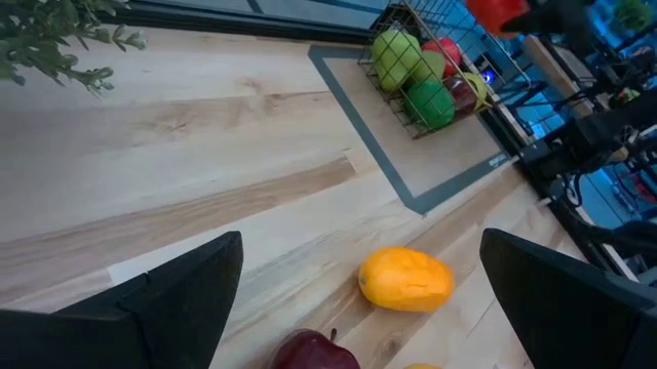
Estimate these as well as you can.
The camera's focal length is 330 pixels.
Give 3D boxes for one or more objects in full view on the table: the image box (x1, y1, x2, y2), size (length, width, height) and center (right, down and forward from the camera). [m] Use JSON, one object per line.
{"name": "yellow fruit", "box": [358, 247, 455, 312], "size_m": [0.094, 0.053, 0.051], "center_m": [0.069, 0.099, 0.324]}

